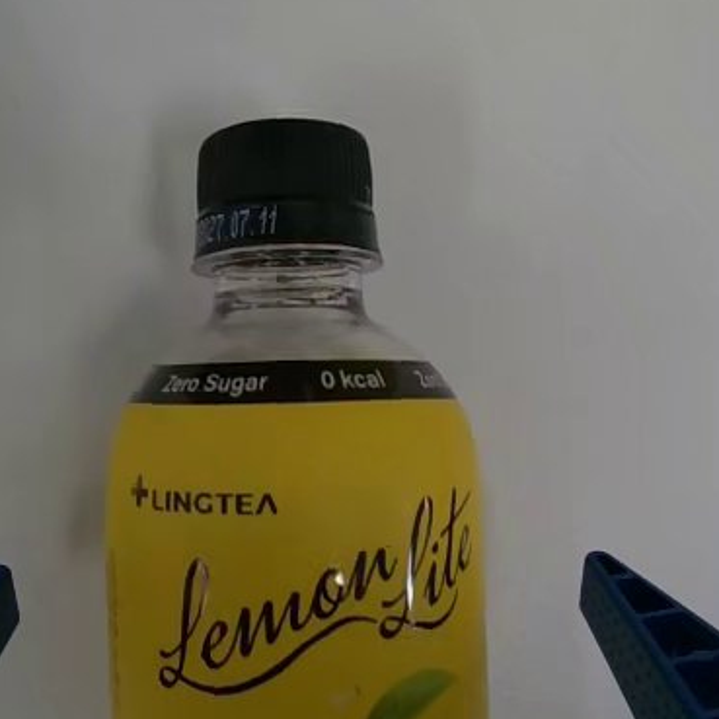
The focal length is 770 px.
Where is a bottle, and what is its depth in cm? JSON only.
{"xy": [293, 540], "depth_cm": 10.2}
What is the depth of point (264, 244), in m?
0.119
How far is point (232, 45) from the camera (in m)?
0.165
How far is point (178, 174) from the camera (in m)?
0.162
